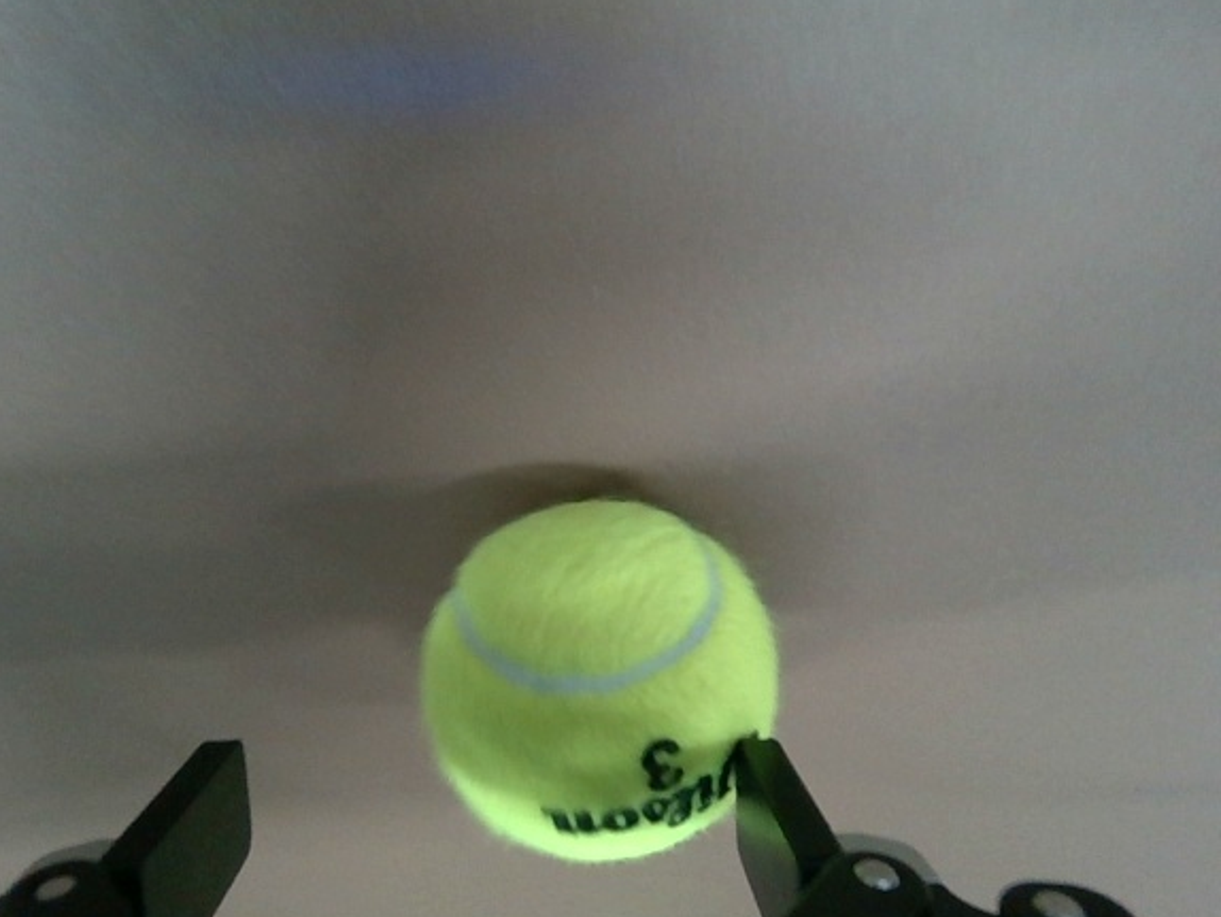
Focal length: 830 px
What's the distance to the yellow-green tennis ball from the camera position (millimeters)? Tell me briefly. The camera is separated from the yellow-green tennis ball by 134 mm.
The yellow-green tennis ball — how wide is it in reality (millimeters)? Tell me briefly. The width of the yellow-green tennis ball is 64 mm.
